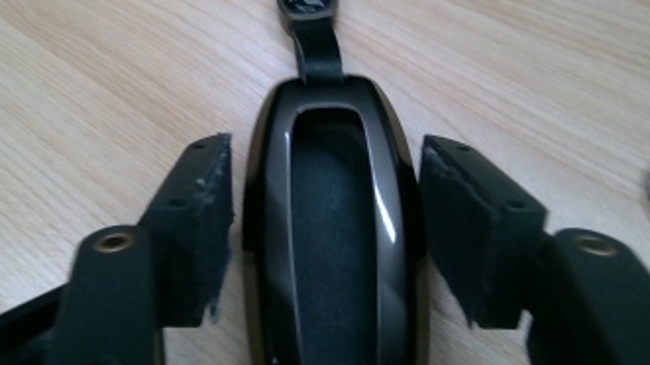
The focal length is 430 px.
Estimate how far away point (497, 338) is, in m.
0.099
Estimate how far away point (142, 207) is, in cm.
11.7
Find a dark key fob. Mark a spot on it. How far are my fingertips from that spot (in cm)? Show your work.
Where the fingertips would meet: at (323, 177), depth ≈ 11.2 cm
Dark key fob: at (332, 232), depth ≈ 8.3 cm
Forward = object depth - fingertip depth = 8.3 - 11.2 = -2.9 cm
Right of the fingertips ≈ 0.0 cm
Down from the fingertips ≈ 0.9 cm
Total distance = √(forward² + right² + down²) = √((-2.9)² + 0.0² + 0.9²) = 3.0 cm
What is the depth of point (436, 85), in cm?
12.9
